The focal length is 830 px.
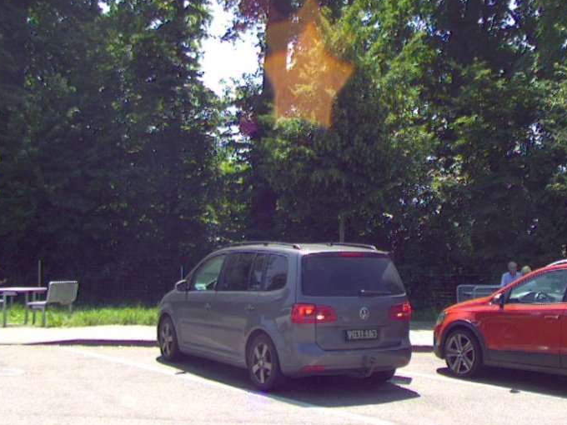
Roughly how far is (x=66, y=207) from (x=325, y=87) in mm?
13337

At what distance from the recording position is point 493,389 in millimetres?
9176

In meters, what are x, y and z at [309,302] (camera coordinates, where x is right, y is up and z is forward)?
(0.27, -0.91, 8.67)

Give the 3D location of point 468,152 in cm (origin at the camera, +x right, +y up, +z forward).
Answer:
(567, 179, 2605)

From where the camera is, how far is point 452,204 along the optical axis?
25285 mm

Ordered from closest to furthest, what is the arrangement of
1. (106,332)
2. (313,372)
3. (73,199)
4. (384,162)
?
(313,372) < (106,332) < (384,162) < (73,199)

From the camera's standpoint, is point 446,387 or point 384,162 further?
point 384,162

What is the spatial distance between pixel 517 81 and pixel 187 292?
680 inches

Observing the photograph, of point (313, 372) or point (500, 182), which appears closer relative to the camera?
point (313, 372)

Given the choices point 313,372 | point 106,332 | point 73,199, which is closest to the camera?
point 313,372

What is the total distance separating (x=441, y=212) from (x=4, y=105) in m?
14.1

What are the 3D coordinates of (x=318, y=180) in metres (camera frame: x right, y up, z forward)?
(0.75, 0.68, 18.32)

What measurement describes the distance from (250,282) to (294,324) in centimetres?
100

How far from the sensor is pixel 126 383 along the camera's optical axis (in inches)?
363

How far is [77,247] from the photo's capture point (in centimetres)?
2770

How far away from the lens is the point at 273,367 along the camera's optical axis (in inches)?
351

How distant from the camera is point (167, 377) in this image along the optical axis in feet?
32.1

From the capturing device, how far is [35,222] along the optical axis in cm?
2690

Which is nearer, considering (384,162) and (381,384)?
(381,384)

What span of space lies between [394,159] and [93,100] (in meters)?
14.4

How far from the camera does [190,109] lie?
30513 millimetres

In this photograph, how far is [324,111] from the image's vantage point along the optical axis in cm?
1859

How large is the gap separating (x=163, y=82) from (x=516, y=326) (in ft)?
62.3
